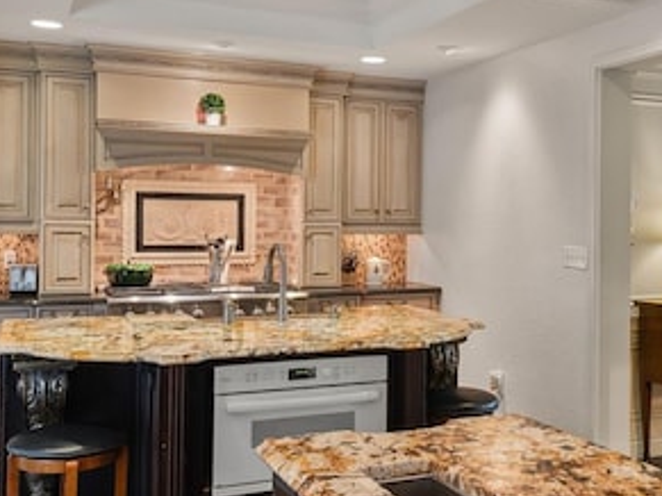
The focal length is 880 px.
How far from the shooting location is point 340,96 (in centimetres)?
654

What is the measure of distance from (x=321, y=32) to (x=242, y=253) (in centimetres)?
178

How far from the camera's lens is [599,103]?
462 centimetres

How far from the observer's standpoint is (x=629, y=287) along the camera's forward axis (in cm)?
470

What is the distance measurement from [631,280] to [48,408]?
10.9 feet

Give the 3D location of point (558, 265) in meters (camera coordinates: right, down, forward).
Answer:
(1.31, 0.10, 4.97)

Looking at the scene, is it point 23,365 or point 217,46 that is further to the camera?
point 217,46

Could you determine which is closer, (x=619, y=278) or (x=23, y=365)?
(x=23, y=365)

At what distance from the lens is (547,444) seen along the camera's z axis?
2.03 meters

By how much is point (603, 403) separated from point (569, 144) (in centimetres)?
145

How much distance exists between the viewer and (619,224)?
4.67 metres

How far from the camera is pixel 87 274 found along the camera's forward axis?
5.93 m

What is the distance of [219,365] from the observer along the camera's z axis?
131 inches

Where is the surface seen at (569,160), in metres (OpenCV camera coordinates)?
(1.35, -0.49, 4.86)

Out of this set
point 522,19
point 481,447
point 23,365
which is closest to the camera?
point 481,447

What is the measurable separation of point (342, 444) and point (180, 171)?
4.62 metres

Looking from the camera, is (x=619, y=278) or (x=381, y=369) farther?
(x=619, y=278)

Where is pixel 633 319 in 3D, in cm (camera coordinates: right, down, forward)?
(188, 44, 529)

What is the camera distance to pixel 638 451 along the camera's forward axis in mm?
5346

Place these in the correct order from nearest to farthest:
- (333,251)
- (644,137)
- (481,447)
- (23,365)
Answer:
1. (481,447)
2. (23,365)
3. (644,137)
4. (333,251)

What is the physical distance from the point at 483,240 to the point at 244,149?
177cm

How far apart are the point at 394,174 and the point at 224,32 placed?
187cm

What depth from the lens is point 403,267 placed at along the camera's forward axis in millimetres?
7031
